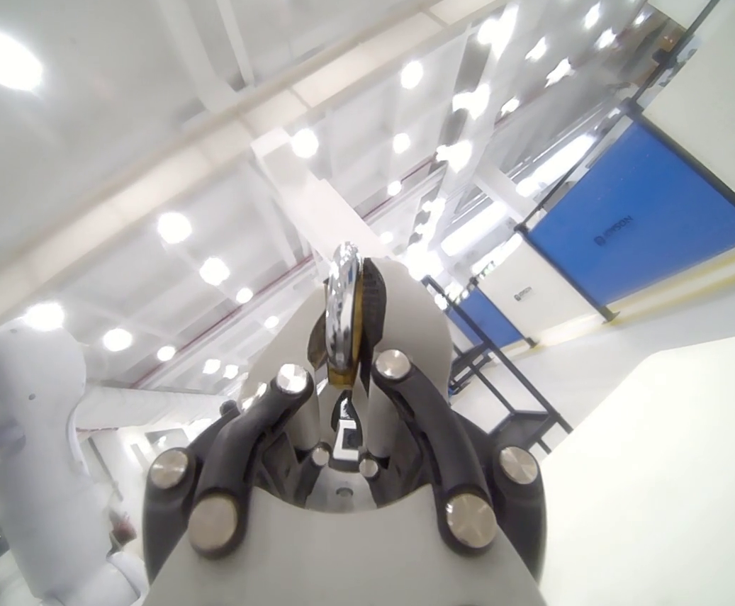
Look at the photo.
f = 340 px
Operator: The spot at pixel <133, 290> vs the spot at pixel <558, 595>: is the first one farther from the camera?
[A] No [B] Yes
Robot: [B]
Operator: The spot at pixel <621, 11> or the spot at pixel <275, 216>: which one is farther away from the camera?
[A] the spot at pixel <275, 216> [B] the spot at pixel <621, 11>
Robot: [B]
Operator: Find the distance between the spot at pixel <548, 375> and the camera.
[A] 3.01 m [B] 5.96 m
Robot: [A]
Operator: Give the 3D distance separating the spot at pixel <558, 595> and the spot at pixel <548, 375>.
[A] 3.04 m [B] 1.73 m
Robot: [A]
